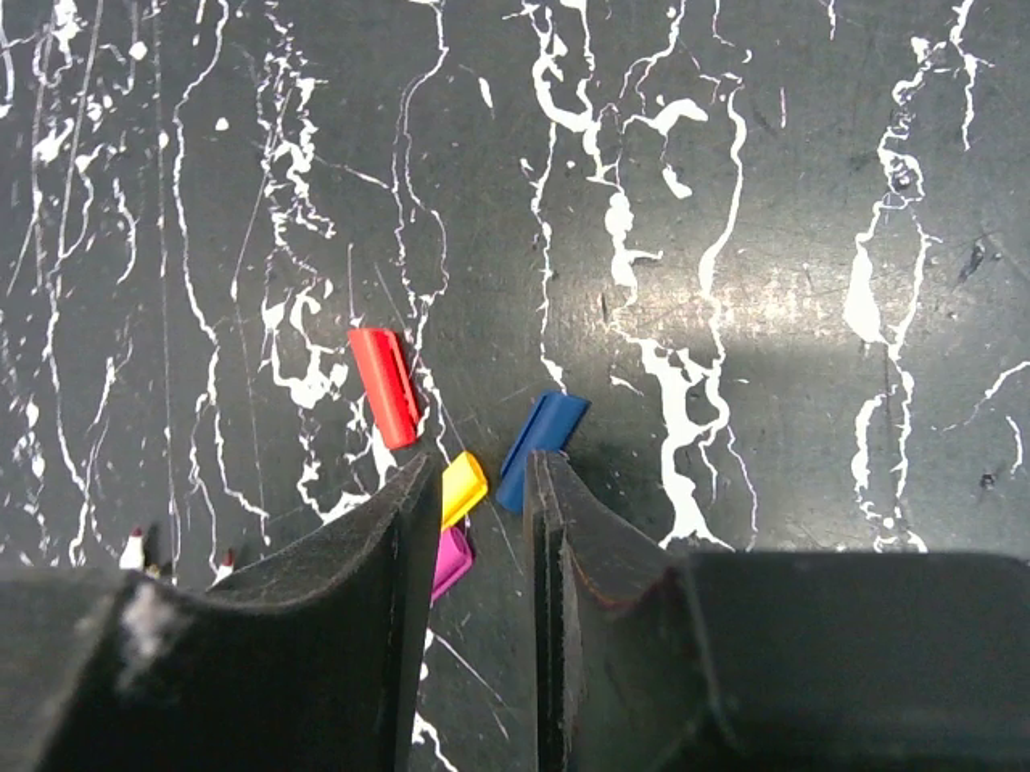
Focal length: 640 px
(1) Which side edge of the image does the blue cap at <556, 414> fail to be nearer to than the red cap at <377, 346>, right or left?
(1) left
(2) right
Solution: (1) left
(2) Which way would a fan aimed from the blue cap at <556, 414> at the red cap at <377, 346> push the air, left or right as seen by the camera?
(1) left
(2) right
Solution: (1) left
